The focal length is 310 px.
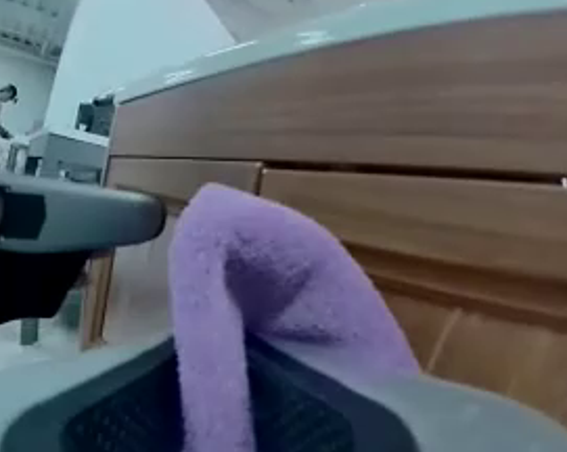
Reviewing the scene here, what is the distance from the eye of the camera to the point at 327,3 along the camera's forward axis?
5.878 m

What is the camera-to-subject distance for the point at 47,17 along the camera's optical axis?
328.1 cm

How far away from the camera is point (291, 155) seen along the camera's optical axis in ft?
0.621

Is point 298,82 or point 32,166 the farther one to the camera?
point 32,166

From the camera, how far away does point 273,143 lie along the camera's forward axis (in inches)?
7.86

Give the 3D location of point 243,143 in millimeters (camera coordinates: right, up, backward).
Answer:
(-27, 58, -216)

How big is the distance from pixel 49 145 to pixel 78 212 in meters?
1.043

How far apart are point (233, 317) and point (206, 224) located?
0.028 meters

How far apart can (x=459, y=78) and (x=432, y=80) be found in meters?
0.013

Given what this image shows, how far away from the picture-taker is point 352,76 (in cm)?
16.6

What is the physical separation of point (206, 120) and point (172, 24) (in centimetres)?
437.0

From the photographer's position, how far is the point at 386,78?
0.505ft

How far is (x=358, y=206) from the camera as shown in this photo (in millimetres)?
162

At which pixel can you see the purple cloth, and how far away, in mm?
(250, 287), 94 mm

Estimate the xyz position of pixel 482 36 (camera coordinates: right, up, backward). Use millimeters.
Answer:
(97, 83, -124)

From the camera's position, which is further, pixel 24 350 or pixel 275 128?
pixel 24 350

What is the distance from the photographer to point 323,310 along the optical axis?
0.100m

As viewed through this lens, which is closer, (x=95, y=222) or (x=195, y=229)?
(x=195, y=229)
